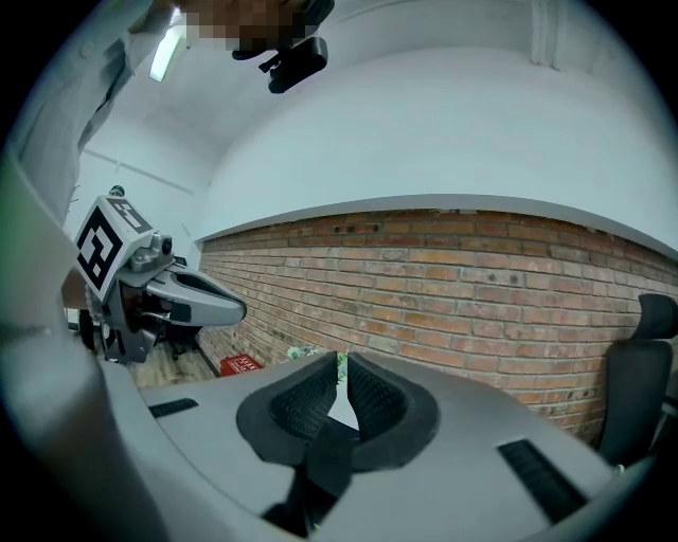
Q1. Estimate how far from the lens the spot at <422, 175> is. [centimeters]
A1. Around 48.1 cm.

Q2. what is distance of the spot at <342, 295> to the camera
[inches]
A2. Looks like 28.3 in.

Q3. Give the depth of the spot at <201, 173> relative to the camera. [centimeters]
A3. The spot at <201, 173> sits about 224.1 cm away.

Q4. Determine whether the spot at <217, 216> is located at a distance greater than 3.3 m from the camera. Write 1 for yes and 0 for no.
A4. 0

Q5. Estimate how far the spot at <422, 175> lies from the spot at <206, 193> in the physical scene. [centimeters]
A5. ~343.7 cm

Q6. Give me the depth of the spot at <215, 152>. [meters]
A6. Estimated at 2.371 m.

